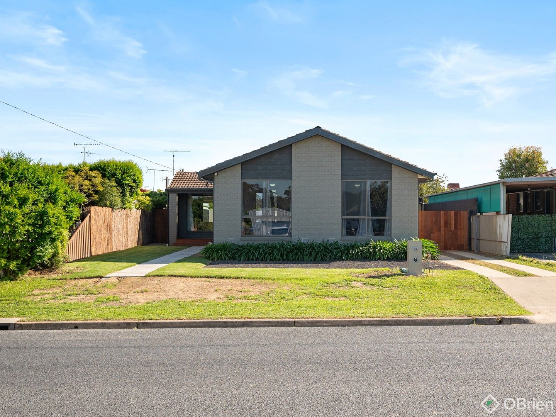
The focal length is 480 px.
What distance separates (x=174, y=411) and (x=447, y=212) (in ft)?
61.5

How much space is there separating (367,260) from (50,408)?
12.4 m

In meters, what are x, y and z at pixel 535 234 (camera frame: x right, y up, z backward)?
(10.37, -1.05, -19.16)

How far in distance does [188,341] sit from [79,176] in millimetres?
17160

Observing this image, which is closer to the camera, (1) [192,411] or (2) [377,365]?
(1) [192,411]

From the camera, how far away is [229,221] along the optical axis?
17.5 meters

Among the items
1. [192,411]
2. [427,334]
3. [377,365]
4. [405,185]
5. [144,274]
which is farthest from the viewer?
[405,185]

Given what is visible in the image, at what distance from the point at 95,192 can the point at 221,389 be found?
797 inches

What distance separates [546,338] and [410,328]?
202 cm

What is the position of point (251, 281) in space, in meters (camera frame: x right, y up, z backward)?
(-0.64, -1.79, -11.84)

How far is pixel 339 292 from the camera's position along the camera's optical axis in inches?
412

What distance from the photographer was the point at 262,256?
1614 cm

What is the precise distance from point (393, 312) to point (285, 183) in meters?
9.45

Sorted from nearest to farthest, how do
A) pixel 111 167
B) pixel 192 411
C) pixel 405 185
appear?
1. pixel 192 411
2. pixel 405 185
3. pixel 111 167

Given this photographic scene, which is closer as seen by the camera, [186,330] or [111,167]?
[186,330]

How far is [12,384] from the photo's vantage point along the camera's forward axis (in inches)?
209

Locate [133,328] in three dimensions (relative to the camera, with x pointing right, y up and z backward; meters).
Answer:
(-2.46, -2.04, -8.25)

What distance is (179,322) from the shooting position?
327 inches

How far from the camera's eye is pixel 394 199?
17.3 meters

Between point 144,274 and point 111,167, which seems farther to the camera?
point 111,167

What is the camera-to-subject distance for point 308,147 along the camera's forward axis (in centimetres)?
1748

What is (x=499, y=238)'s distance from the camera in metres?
18.1

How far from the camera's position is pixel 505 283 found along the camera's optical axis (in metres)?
11.4
